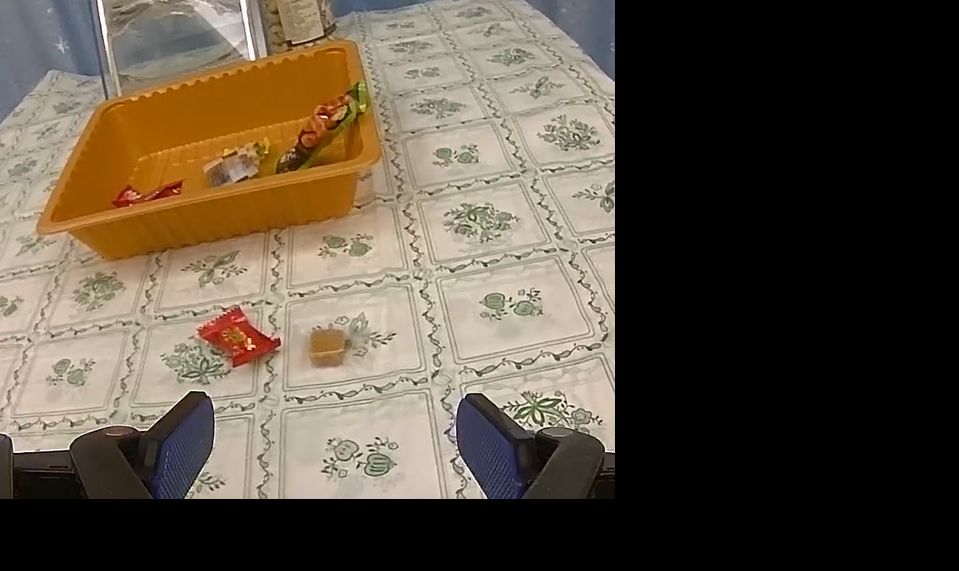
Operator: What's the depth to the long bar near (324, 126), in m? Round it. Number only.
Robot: 0.44
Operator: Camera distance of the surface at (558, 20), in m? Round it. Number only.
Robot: 0.91
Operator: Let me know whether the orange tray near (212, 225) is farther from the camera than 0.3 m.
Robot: yes
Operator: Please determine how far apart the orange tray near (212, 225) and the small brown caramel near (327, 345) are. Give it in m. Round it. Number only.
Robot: 0.15
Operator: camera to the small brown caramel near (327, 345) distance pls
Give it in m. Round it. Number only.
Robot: 0.34
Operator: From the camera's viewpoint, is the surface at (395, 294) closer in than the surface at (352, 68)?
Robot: yes
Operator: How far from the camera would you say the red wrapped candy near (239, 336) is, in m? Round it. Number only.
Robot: 0.35
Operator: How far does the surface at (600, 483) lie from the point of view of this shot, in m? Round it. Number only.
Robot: 0.08
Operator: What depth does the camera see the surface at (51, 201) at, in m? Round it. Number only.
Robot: 0.45
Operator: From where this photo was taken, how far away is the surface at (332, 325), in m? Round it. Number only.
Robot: 0.37
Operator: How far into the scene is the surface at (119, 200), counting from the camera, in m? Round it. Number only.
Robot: 0.51
